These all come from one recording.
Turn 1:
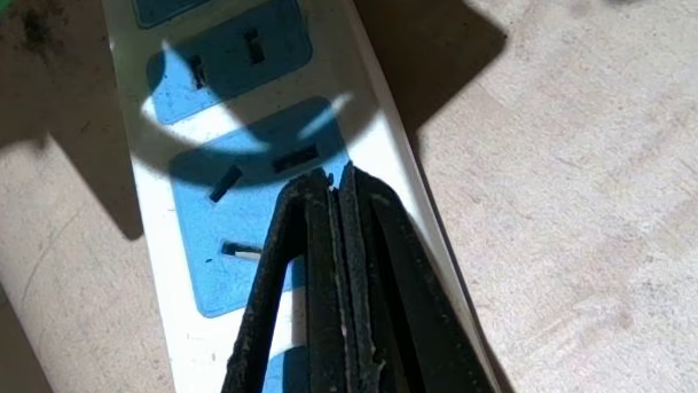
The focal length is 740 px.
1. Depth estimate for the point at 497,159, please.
6 inches
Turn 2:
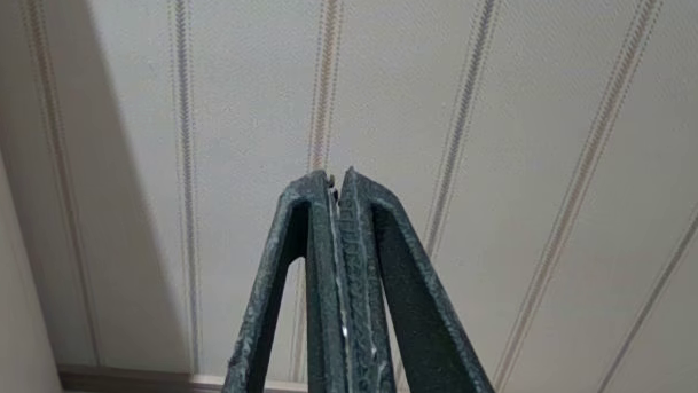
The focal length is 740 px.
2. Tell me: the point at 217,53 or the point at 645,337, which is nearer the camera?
the point at 217,53
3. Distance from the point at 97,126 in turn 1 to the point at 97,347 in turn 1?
2 inches
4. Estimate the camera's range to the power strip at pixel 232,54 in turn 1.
6 inches
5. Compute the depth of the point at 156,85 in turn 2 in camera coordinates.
25 inches
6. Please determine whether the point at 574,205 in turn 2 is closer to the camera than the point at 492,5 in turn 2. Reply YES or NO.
NO
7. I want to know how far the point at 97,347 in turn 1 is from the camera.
7 inches
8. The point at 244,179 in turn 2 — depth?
28 inches
